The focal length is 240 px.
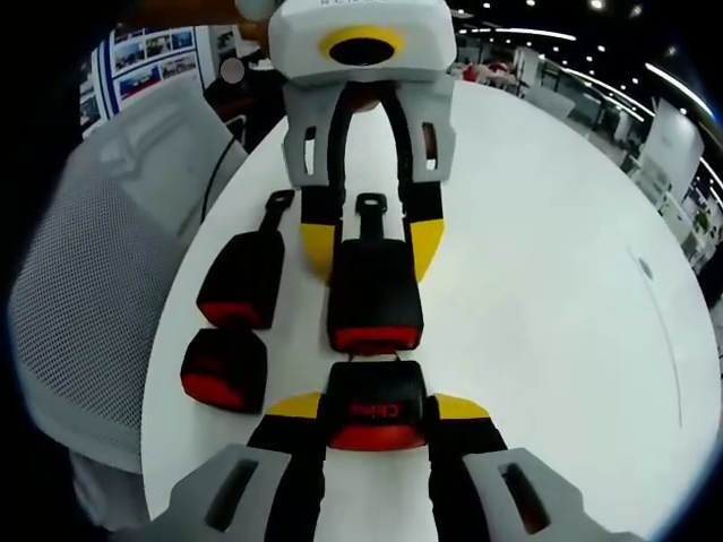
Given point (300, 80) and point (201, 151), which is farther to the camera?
point (201, 151)

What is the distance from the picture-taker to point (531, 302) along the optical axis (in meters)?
0.161

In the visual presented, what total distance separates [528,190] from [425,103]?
0.822 feet

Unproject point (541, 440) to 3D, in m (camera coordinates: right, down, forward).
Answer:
(0.121, 0.114, 0.096)

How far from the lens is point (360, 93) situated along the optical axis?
0.402ft

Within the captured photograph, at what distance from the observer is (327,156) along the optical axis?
125mm

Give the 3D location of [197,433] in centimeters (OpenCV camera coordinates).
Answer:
(-11.4, 11.0, 10.7)

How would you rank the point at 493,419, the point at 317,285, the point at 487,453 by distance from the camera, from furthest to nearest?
1. the point at 317,285
2. the point at 493,419
3. the point at 487,453

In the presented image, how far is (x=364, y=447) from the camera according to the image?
3.59 inches

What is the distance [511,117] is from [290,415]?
34.51 inches

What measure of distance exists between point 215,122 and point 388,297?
1.211 ft

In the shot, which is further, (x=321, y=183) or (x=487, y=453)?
(x=321, y=183)

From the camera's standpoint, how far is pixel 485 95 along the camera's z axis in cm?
74.4

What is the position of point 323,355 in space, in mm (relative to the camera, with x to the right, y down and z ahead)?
(-25, 54, 145)

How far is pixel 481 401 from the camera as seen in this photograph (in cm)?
12.2

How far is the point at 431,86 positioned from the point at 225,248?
17.7 centimetres

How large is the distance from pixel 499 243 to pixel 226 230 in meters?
0.272

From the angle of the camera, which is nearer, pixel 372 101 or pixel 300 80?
pixel 300 80

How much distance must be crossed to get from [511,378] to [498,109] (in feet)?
2.792

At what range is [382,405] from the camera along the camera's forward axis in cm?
9.8

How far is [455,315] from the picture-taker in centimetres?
16.0

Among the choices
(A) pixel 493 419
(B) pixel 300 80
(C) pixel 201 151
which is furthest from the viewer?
(C) pixel 201 151

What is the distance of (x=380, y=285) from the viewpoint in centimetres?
14.0
